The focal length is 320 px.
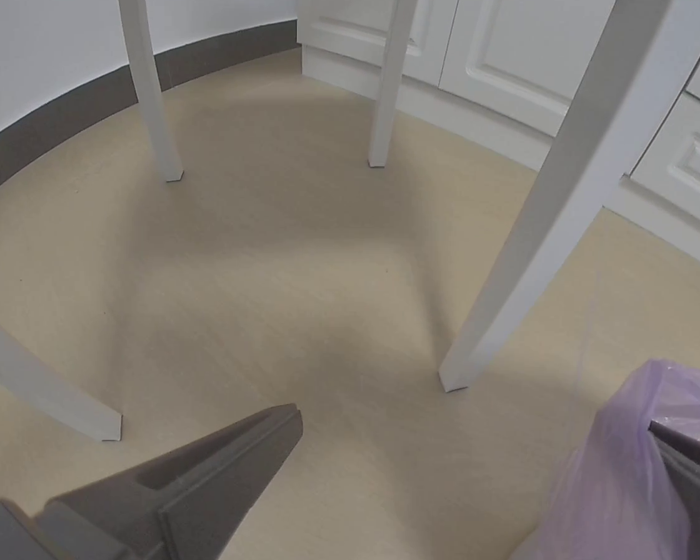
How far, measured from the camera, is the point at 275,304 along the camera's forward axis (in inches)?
14.12

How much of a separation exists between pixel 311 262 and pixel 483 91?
0.436 metres

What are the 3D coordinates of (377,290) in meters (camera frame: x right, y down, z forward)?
(0.030, 0.012, 0.369)

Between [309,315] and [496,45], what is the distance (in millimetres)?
519

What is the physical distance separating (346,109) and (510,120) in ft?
1.131

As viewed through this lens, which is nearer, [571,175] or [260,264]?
[571,175]

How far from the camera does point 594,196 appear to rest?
4.18 inches

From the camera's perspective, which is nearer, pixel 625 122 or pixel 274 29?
pixel 625 122

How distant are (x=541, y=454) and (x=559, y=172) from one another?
0.272m

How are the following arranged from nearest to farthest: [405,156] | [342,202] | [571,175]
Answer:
[571,175]
[342,202]
[405,156]

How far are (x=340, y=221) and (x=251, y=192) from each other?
0.146 metres

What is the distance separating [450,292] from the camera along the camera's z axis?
14.43 inches

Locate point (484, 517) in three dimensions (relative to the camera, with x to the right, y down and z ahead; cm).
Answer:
(10.0, 20.5, 22.4)

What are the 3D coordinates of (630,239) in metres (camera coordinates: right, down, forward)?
(0.492, -0.066, 0.429)

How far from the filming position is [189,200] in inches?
18.20

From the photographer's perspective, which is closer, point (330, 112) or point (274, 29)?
point (330, 112)

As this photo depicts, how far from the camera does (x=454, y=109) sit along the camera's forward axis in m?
0.566

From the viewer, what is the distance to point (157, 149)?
1.451 feet

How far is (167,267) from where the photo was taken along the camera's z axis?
15.33 inches

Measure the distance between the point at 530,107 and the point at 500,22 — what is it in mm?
158

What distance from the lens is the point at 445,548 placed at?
0.214m

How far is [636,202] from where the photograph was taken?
0.428 metres

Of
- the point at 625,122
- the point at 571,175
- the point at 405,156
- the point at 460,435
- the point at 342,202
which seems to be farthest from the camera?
the point at 405,156
